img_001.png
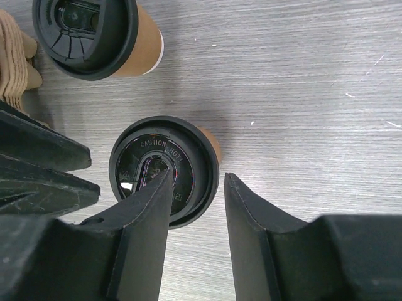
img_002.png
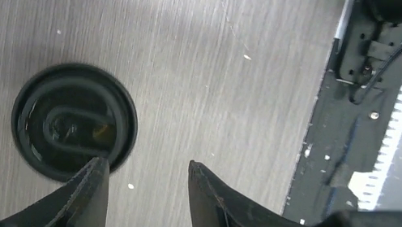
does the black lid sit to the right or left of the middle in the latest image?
left
